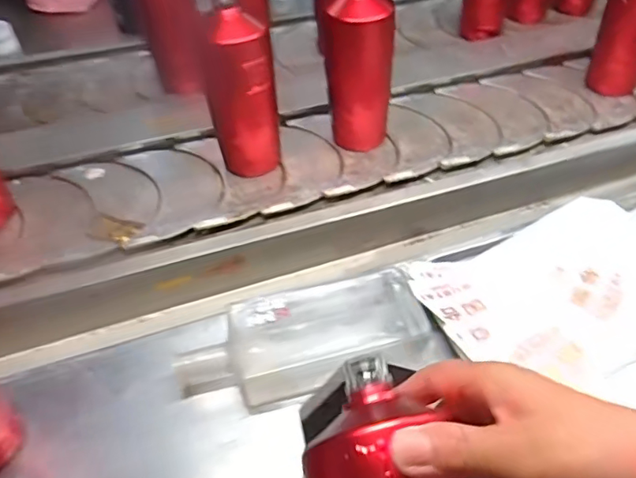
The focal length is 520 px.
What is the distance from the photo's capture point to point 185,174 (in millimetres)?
654

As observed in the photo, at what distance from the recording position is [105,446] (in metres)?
0.445

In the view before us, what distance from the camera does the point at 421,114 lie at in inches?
28.21

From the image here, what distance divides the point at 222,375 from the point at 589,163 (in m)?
0.506

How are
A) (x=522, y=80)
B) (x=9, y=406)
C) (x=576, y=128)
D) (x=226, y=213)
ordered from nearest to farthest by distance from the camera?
(x=9, y=406) < (x=226, y=213) < (x=576, y=128) < (x=522, y=80)

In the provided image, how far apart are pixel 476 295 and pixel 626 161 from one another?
316 mm

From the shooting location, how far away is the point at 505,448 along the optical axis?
0.208 meters

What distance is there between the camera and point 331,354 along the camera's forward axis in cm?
44.8

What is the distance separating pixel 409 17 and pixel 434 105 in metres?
0.279

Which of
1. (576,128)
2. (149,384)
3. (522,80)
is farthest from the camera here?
(522,80)

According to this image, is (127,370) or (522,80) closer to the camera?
(127,370)

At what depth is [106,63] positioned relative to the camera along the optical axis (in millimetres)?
857

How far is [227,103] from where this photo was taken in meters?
0.577

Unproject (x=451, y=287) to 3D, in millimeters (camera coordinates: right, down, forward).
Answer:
(134, 49, 516)

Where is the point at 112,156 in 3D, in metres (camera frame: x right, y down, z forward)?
(-0.264, -0.107, 0.692)

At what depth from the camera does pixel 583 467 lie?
0.202 metres

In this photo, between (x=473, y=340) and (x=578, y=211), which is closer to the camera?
(x=473, y=340)

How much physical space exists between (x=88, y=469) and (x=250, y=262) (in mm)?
246

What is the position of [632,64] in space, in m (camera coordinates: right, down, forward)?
(0.431, -0.239, 0.696)

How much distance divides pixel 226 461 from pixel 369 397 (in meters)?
0.216

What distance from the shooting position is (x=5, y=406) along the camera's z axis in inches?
17.13

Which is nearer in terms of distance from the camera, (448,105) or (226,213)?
(226,213)

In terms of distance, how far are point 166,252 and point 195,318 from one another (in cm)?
7.8
